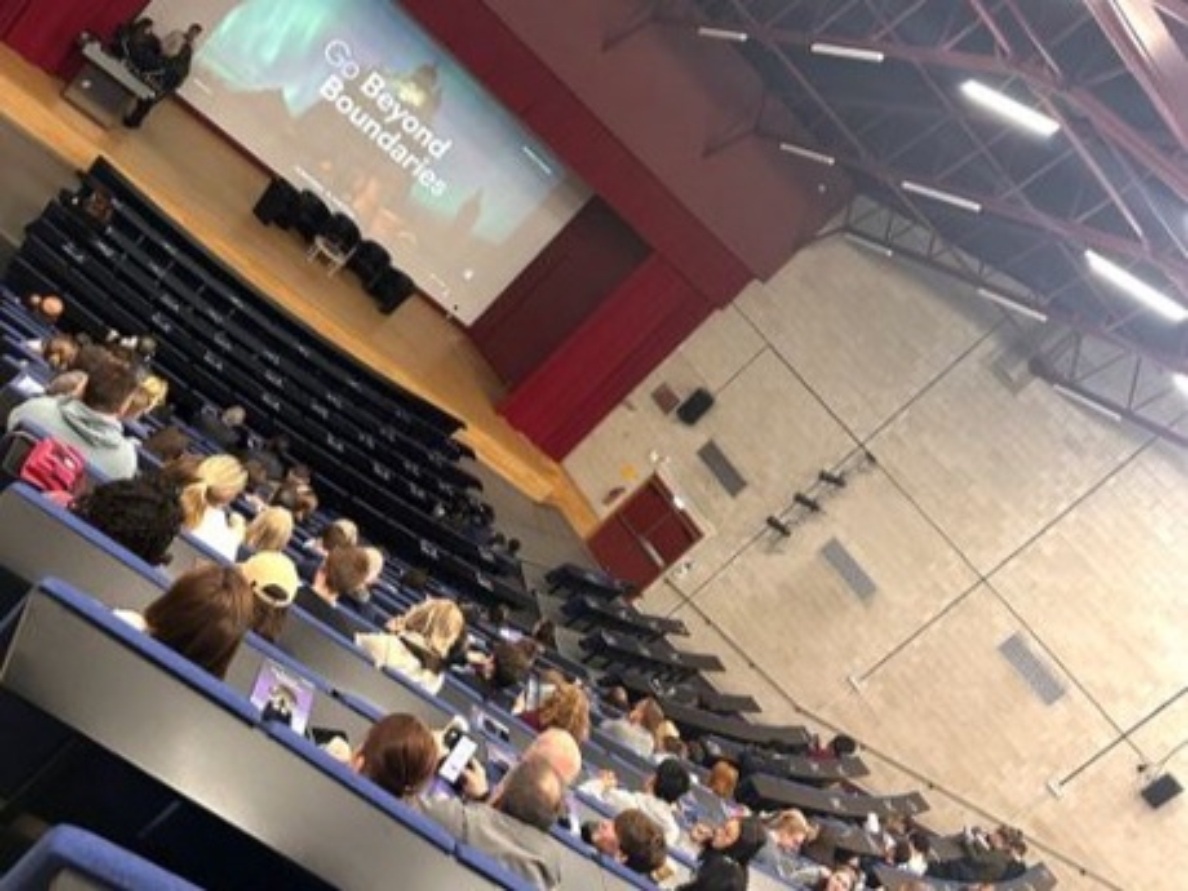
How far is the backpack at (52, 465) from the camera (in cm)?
343.4
